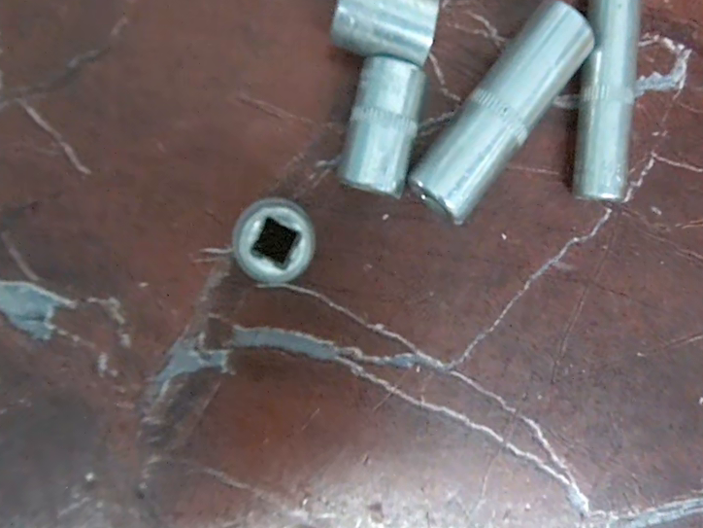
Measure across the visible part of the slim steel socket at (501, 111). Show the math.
Real size ≈ 4.9 cm
Endpoints: (431, 206), (577, 11)
Size in the image = √((577 - 431)² + (206 - 11)²) = 244 px
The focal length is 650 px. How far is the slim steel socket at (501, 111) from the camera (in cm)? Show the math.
Distance = focal length · real size / size in the image = 650 · 4.9 / 244 = 13.1 cm
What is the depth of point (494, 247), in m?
0.149
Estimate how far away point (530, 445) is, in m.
0.154
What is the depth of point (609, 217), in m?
0.156
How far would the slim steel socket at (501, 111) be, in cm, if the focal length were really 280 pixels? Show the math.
Distance = focal length · real size / size in the image = 280 · 4.9 / 244 = 5.6 cm
